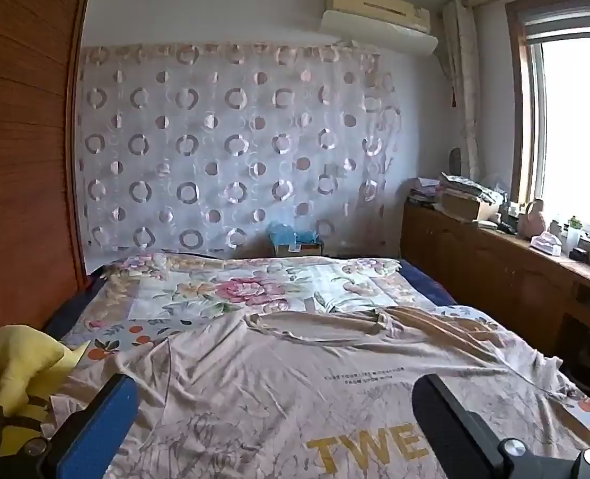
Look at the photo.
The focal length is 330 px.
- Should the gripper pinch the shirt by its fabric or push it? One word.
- Pinch
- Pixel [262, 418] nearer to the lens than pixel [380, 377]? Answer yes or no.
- Yes.
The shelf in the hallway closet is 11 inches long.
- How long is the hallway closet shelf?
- 11 inches
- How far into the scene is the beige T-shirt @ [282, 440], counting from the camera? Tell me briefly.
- Depth: 24.4 cm.
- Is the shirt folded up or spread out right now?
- It's spread out, with some wrinkles.
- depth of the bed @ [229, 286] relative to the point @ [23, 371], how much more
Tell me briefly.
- Roughly 88.3 cm farther from the camera.
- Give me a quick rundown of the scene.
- It's a bedroom with a T-shirt laid out on a bed with floral bedding, and gripper fingers showing at the bottom. A curtain with a ring pattern hangs on the back wall, with an air conditioner up high to the right. A long wooden cabinet with clutter on top runs under the window on the right.
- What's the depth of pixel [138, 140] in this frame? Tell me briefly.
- 181.0 cm.
